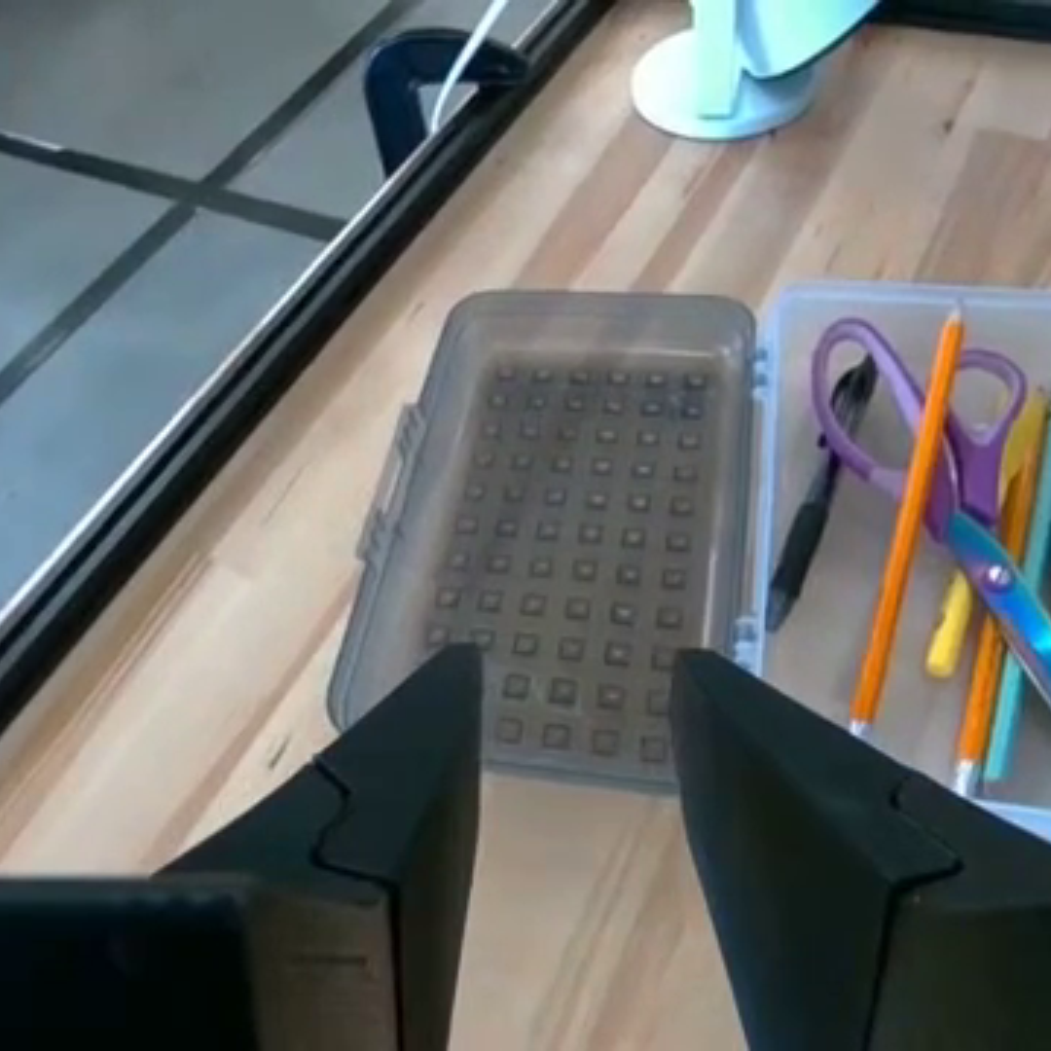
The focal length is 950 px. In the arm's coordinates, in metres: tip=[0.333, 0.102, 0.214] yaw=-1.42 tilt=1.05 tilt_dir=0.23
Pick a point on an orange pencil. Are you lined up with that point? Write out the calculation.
Orange pencil: pixel (900, 556)
Going straight down, the gripper lands: below the picture
Gap right in the picture ≈ 0.102 m
Gap up in the picture ≈ 0.148 m
Picture right, in the arm's axes = (cos(yaw), sin(yaw)) = (cos(-1.42), sin(-1.42)) = (0.150, -0.989)
Picture up, in the arm's axes = (-sin(yaw), cos(yaw)) = (0.989, 0.150)
Move = gap right · picture right + gap up · picture up = 0.102 · (0.150, -0.989) + 0.148 · (0.989, 0.150) = (0.162, -0.079) m
Goal = tip + move = (0.333, 0.102) + (0.162, -0.079) = (0.495, 0.023) m
Length of the move = √(0.162² + (-0.079)²) = 0.180 m
Lined up (within 0.02 m)? 0.180 ≥ 0.02, so no
